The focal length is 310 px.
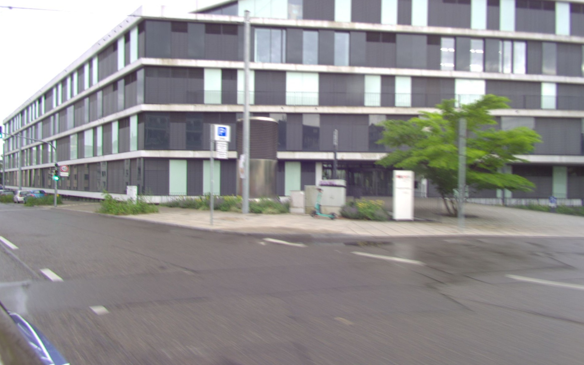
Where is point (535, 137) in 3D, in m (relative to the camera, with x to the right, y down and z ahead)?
(9.62, -1.72, 12.59)

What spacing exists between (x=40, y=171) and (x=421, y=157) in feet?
188

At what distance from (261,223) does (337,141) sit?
34.8 ft

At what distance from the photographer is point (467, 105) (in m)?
13.7

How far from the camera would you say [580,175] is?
2896cm

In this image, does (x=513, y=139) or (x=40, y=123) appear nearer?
(x=513, y=139)

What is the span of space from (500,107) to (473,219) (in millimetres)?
4883

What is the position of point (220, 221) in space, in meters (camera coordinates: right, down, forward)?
(-2.95, 1.57, 12.97)

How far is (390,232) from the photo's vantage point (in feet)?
33.9

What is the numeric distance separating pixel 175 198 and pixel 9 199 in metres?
30.5

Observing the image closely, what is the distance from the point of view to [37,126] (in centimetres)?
5005

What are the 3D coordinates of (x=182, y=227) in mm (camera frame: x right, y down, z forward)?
(-4123, 1660, 11763)

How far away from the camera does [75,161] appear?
3585 cm

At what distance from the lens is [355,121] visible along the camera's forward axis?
84.0 ft

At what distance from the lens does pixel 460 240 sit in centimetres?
911

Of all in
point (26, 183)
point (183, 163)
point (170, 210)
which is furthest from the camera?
point (26, 183)

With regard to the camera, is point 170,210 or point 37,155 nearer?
point 170,210

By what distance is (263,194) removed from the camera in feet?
61.1

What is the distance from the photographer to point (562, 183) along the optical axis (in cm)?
2872

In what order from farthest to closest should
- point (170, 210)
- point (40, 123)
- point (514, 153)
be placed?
1. point (40, 123)
2. point (170, 210)
3. point (514, 153)

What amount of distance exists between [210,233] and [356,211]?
5903 mm

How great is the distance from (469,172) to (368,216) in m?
4.98

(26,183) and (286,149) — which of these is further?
(26,183)
